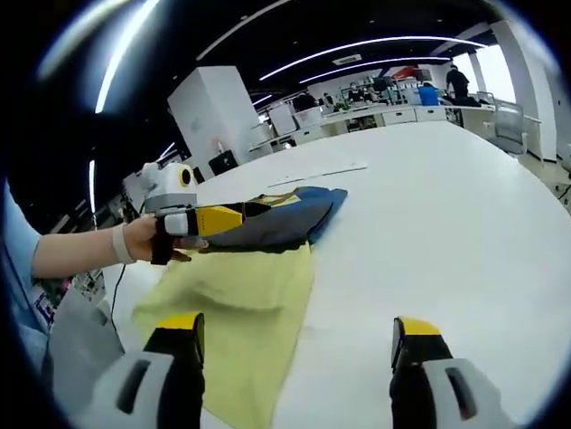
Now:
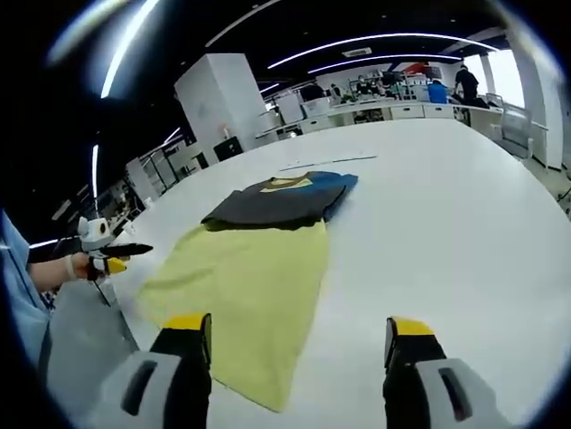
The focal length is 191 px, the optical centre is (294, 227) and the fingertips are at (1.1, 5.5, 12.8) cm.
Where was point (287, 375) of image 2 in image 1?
[270, 405]
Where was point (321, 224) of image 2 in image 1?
[305, 248]
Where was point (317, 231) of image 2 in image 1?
[302, 254]
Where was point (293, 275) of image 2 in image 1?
[275, 304]
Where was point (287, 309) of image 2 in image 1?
[269, 340]
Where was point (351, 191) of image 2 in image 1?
[339, 208]
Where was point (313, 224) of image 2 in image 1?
[298, 248]
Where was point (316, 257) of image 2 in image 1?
[301, 282]
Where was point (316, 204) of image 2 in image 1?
[302, 224]
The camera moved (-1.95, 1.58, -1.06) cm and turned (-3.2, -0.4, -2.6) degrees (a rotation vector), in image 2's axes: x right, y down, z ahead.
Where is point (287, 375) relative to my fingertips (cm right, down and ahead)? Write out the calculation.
Match in image 1: (270, 405)
Lens distortion: too large to triangulate
Depth by eye ≈ 11.7 cm
Right of the camera ≈ -0.6 cm
Down from the camera ≈ 11.7 cm
From the fingertips = (right, down, depth) - fingertips = (-0.6, 11.7, 11.7) - (1.1, 5.5, 12.8) = (-1.7, 6.2, -1.1) cm
Between the fingers? no
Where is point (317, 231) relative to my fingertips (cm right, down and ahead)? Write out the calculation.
Match in image 1: (302, 254)
Lens distortion: small
Without the rotation = (302, 254) rotated by (3.2, 0.4, 2.6) degrees = (302, 244)
Parallax in x = 302 - 317 = -15 px
Pixels from centre = 302 - 294 = 8 px
Depth = (focal length * move right - pixels from centre * move ahead) / parallax = (191 * (-1.95) - 8 * (-1.06)) / (-15) = (-372.45 - (-8.48)) / (-15) = -363.97 / (-15) = 24.3 cm
Right of the camera = (x - centre x) * depth / focal length = (317 - 294) * 24.3 / 191 = 2.9 cm
Down from the camera = (y - centre y) * depth / focal length = (231 - 227) * 24.3 / 191 = 0.5 cm
From the fingertips = (right, down, depth) - fingertips = (2.9, 0.5, 24.3) - (1.1, 5.5, 12.8) = (1.8, -5.0, 11.5) cm
Between the fingers? no
